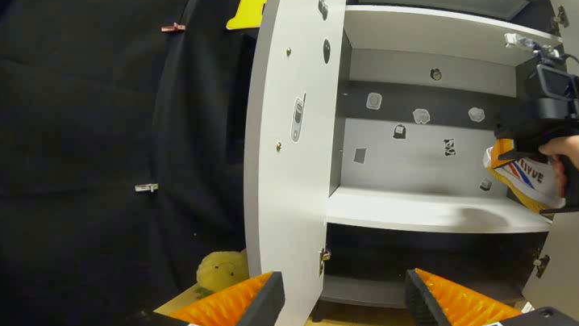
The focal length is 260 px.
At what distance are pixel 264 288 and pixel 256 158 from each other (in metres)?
0.112

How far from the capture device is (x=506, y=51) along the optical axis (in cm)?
40.0

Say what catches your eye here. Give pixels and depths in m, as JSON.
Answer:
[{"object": "white shelf", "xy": [426, 211], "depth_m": 0.457}, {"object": "yellow soft toy", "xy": [222, 270], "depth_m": 0.644}, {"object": "held shoe", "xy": [529, 181], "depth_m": 0.207}]

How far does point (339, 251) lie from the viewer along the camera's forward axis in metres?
0.654

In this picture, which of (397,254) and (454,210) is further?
(397,254)

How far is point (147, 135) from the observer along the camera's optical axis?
89.3cm

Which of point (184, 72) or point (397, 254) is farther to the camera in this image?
point (184, 72)

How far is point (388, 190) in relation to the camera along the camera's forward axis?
2.081ft

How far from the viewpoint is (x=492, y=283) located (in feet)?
1.291

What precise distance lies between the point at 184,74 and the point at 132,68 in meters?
0.231

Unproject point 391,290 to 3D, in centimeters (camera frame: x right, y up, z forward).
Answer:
(20.0, -31.5, 45.6)

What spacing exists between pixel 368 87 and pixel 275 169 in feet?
1.699

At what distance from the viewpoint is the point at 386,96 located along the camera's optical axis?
2.052 ft

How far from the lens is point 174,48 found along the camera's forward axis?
89.0cm

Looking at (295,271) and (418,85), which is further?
(418,85)

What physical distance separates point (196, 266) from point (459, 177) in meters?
1.076

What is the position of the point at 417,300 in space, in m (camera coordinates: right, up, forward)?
(0.062, -0.085, 0.106)

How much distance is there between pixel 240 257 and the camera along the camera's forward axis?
704 mm
